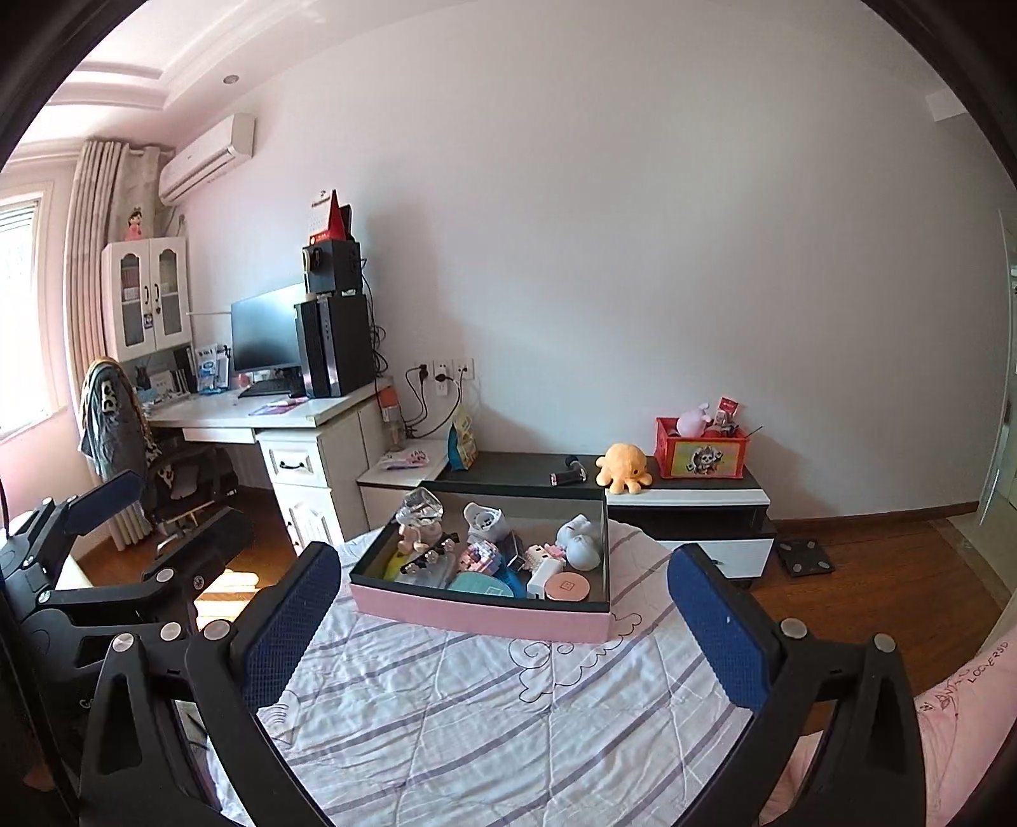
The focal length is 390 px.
Question: Do you know how wide the yellow plush octopus at [625, 468] is?
A) 31.9 inches B) 6.7 inches C) 14.6 inches D) 3.0 inches
Answer: B

Question: Compare the depth of the yellow plush octopus at [625, 468] and the round pink compact at [567, 586]. Which is farther?
A) the yellow plush octopus B) the round pink compact
Answer: A

Question: checking depth order, the striped quilted cloth at [477, 713] or the red crate at [703, 453] nearer the camera?
A) the striped quilted cloth B) the red crate
Answer: A

Question: Compute the depth of the low dark cabinet at [693, 493] in camera coordinates.
A) 31.8 inches B) 46.4 inches
Answer: B

